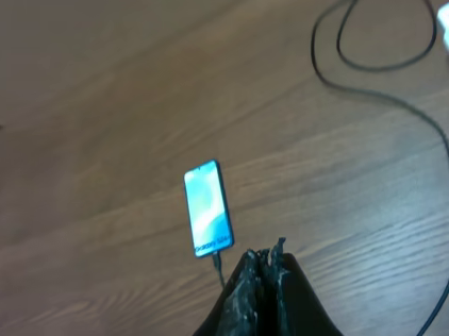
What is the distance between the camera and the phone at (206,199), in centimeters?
60.8 centimeters
